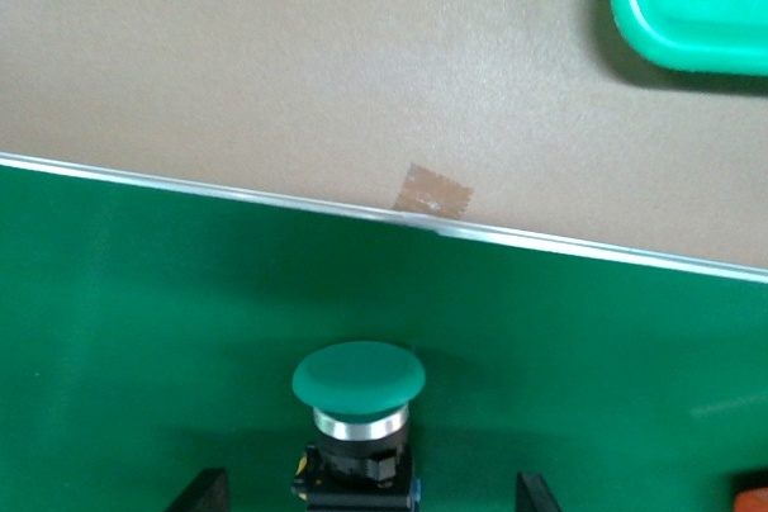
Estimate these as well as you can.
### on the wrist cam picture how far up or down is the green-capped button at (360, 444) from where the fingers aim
0.022 m up

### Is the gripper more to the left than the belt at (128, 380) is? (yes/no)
no

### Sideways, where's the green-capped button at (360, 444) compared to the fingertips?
0.003 m to the left

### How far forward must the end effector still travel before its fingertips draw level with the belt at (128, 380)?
~0.007 m

